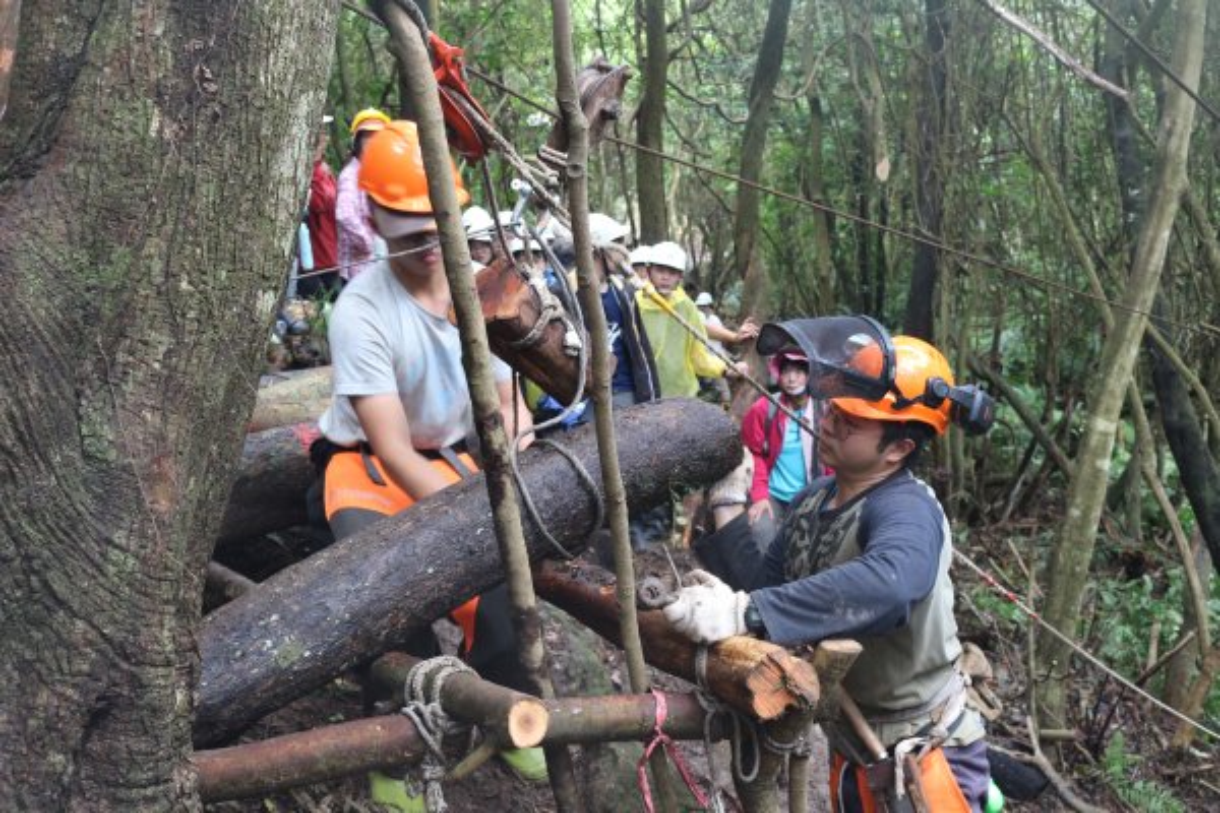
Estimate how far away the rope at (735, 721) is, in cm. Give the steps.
Opposite edges: (711, 646), (740, 787)
Physical span ≈ 30.5 cm
Span in the image = √((740 − 711)² + (787 − 646)²) = 144 px
Focal length ≈ 1260 px
Depth = focal length × physical span / span in the image = 1260 × 30.5 / 144 = 266.9 cm
